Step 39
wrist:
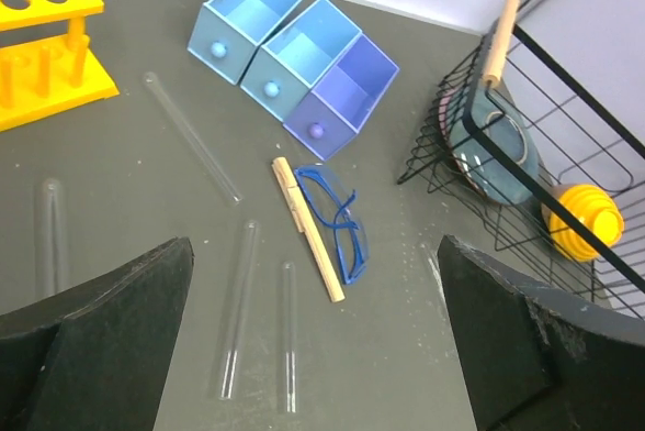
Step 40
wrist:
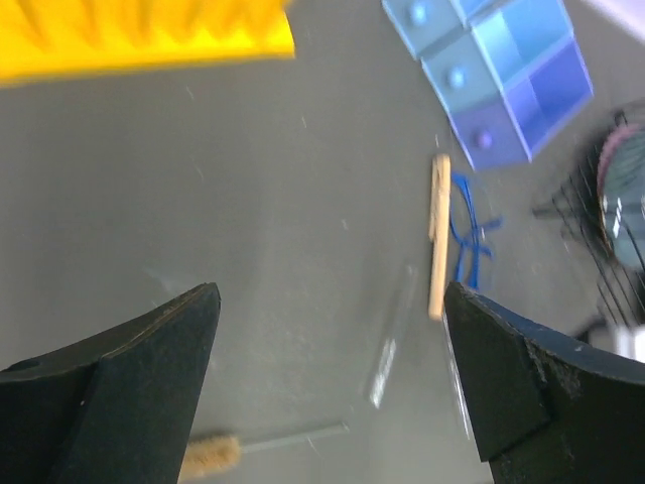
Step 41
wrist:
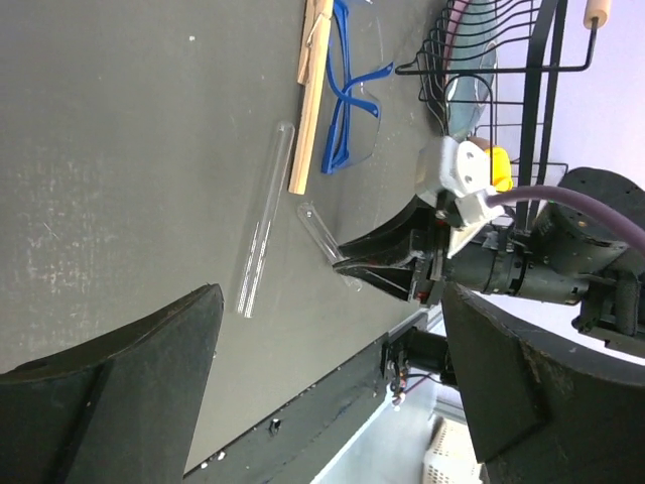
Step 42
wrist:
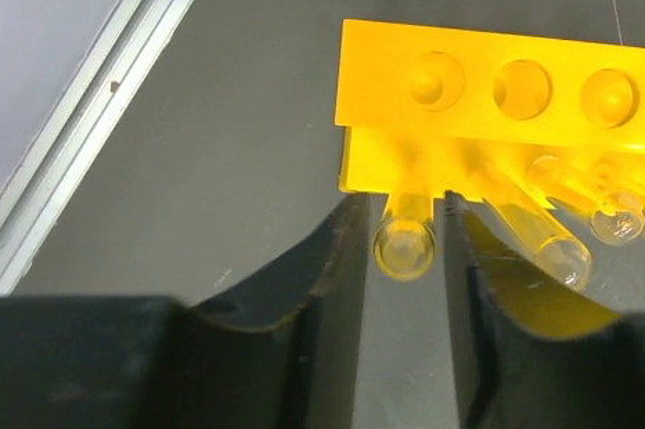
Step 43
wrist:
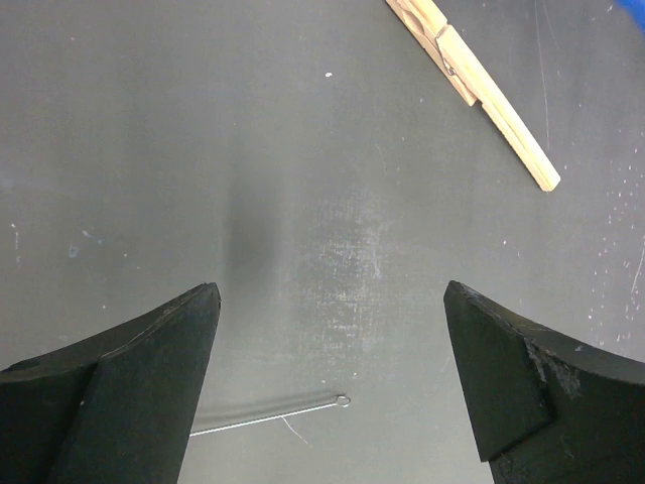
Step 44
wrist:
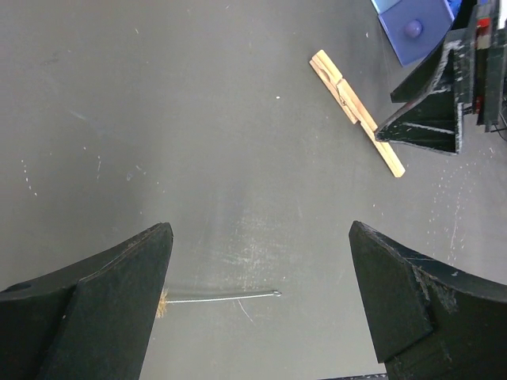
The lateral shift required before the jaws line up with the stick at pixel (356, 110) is 10.8 cm right.
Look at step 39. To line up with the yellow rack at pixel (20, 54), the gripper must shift left.
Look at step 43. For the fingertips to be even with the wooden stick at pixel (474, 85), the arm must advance 15.4 cm.
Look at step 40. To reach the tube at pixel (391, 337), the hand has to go right.
